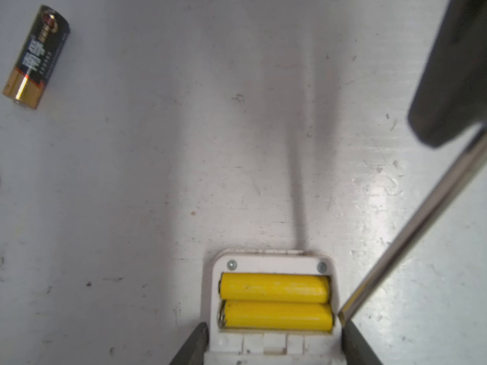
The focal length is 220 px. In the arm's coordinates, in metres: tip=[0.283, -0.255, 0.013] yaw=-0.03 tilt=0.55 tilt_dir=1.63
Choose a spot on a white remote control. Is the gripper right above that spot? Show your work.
White remote control: at (274, 364)
Where the gripper would land: (263, 333)
Gap right in the picture ≈ 0.005 m
Gap up in the picture ≈ -0.005 m
Picture right, in the arm's axes = (cos(yaw), sin(yaw)) = (cos(-0.03), sin(-0.03)) = (1.000, -0.030)
Picture up, in the arm's axes = (-sin(yaw), cos(yaw)) = (0.030, 1.000)
Move = gap right * picture right + gap up * picture up = 0.005 * (1.000, -0.030) + (-0.005) * (0.030, 1.000) = (0.005, -0.005) m
Goal = tip + move = (0.283, -0.255) + (0.005, -0.005) = (0.288, -0.260) m
Length of the move = sqrt(0.005^2 + (-0.005)^2) = 0.007 m
Lined up (within 0.02 m)? 0.007 < 0.02, so yes
